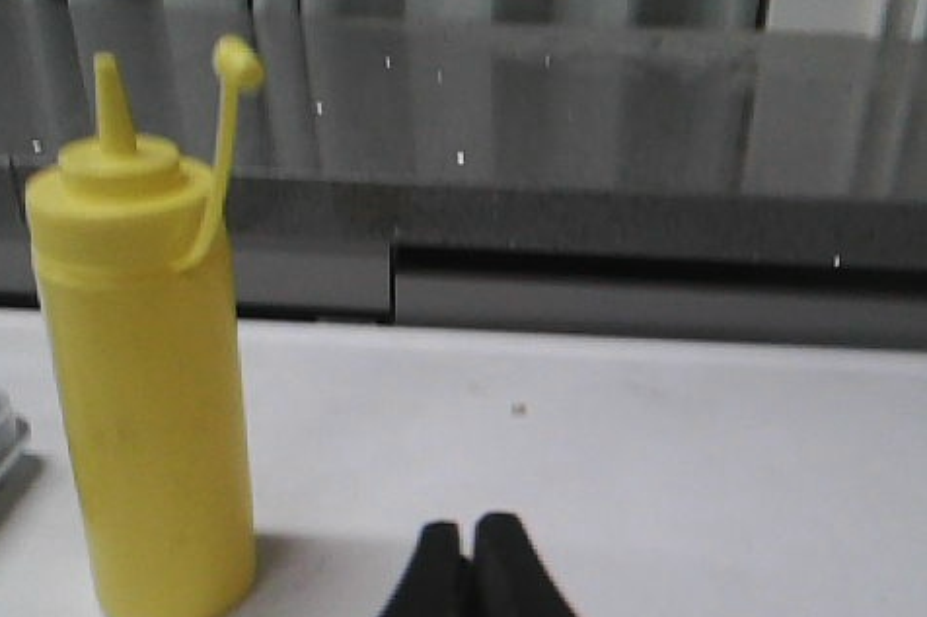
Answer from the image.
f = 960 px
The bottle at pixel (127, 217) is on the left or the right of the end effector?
Confirmed: left.
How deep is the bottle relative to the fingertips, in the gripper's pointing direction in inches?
7.6 inches forward.
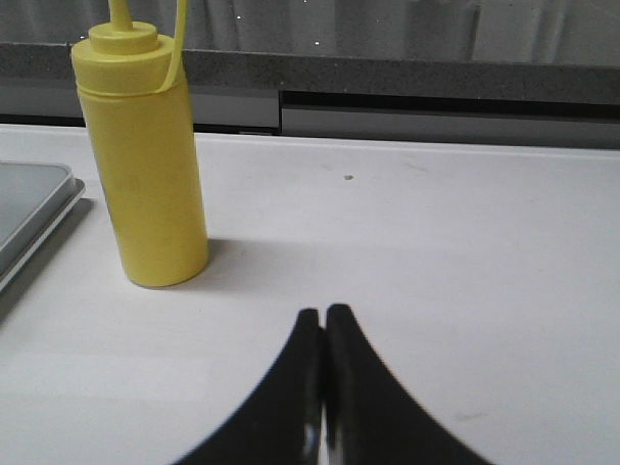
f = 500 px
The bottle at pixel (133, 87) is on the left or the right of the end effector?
Confirmed: left.
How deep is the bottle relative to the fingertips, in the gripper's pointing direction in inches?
7.4 inches forward.
